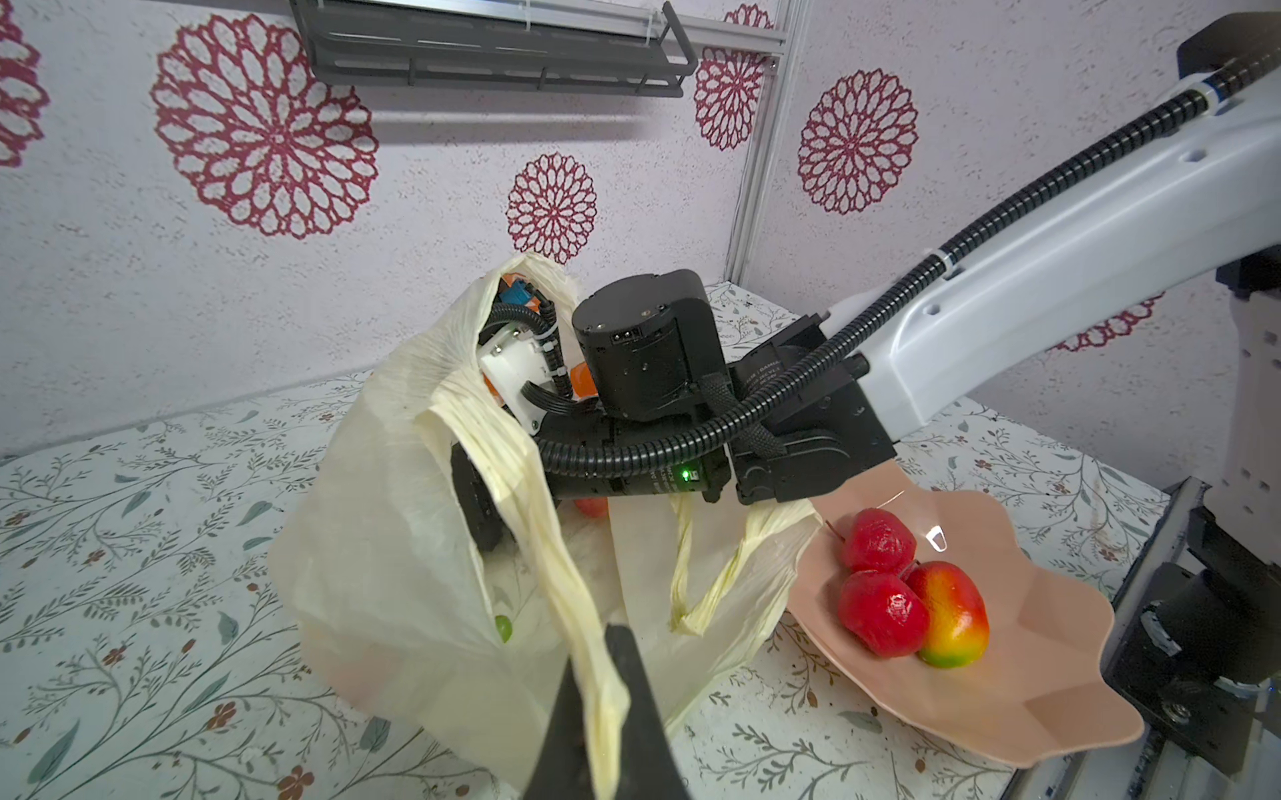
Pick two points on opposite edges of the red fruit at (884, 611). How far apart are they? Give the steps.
True span ~ 5.1 cm
Opposite edges: (859, 638), (907, 587)
Apparent span = sqrt((907 - 859)**2 + (638 - 587)**2) = 70 px
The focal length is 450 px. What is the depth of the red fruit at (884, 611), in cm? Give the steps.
Distance = focal length * true span / apparent span = 450 * 5.1 / 70 = 32.8 cm
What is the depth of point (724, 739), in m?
0.30
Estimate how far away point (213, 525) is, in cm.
41.7
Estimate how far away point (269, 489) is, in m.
0.45
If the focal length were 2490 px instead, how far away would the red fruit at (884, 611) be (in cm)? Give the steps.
Distance = focal length * true span / apparent span = 2490 * 5.1 / 70 = 181.4 cm
